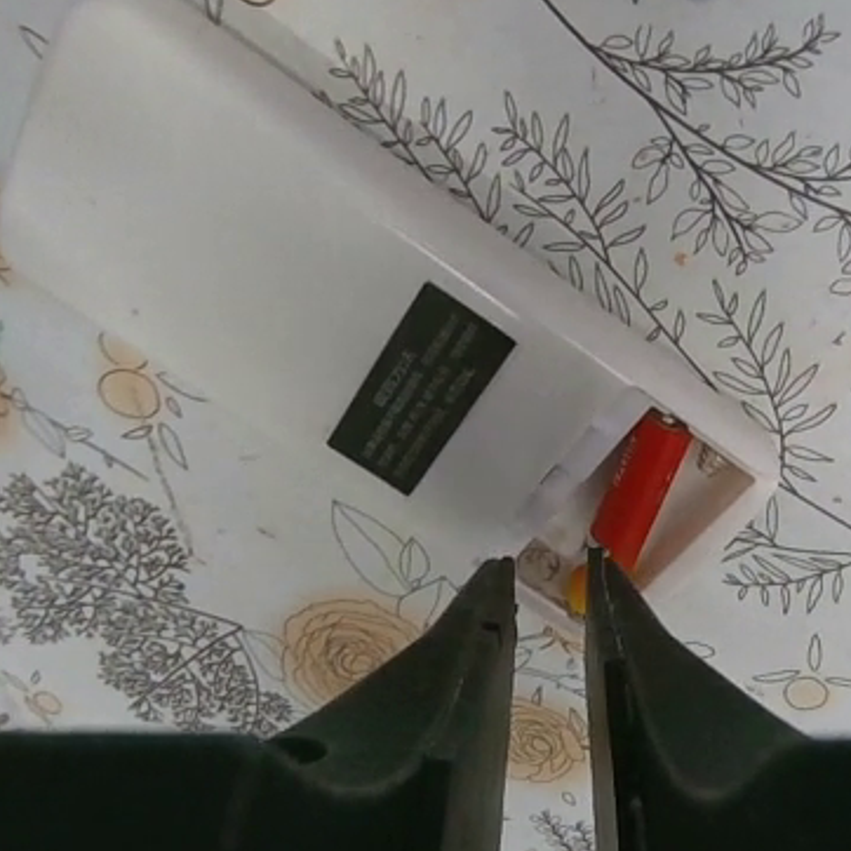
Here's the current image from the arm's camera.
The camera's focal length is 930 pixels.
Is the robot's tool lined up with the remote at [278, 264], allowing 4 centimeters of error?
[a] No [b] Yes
a

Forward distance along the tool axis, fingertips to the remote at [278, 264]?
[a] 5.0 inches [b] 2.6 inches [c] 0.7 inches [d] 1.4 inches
d

